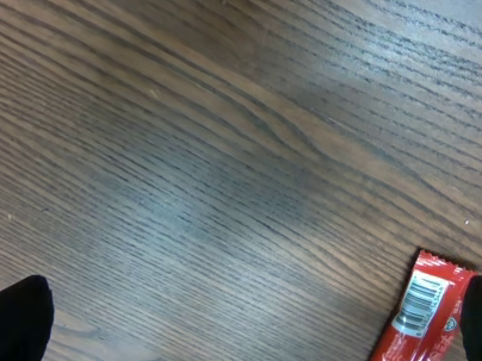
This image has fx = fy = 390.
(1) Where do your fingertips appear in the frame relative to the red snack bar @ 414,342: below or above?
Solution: Above
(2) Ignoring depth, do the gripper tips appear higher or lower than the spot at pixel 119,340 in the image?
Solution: Higher
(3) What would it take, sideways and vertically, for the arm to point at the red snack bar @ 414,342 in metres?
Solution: Right: 0.084 m and down: 0.098 m
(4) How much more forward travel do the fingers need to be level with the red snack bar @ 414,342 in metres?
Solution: About 0.065 m
